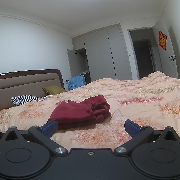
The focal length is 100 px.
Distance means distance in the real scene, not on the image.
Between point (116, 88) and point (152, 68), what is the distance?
12.139 ft

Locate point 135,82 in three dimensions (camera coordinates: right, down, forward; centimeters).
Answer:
(61.4, -10.5, 130.4)

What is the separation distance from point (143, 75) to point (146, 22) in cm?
222.3

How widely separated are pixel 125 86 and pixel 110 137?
0.918 meters

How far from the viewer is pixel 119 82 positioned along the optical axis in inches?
66.12

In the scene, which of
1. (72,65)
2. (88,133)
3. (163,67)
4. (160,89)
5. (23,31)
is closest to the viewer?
(88,133)

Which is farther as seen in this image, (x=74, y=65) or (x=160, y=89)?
(x=74, y=65)

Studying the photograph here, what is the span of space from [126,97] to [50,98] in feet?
2.674

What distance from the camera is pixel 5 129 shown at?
16.66 inches

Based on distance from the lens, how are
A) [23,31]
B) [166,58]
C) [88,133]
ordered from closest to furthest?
[88,133], [23,31], [166,58]

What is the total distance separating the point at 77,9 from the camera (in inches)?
84.65

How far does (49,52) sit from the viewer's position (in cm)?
251.0

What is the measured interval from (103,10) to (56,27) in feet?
4.897

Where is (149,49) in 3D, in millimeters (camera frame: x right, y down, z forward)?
(2555, -1797, 3682)

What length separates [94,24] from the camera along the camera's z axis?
9.937ft

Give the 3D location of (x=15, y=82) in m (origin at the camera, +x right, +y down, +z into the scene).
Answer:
(-1.255, -0.153, 1.426)

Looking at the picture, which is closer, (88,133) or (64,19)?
(88,133)

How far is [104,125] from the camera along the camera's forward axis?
0.330m

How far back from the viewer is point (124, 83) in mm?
1452

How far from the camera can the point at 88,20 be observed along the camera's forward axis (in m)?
2.837

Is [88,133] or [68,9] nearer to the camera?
[88,133]

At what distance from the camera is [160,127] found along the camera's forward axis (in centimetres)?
22.4

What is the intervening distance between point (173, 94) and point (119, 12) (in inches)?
123.70
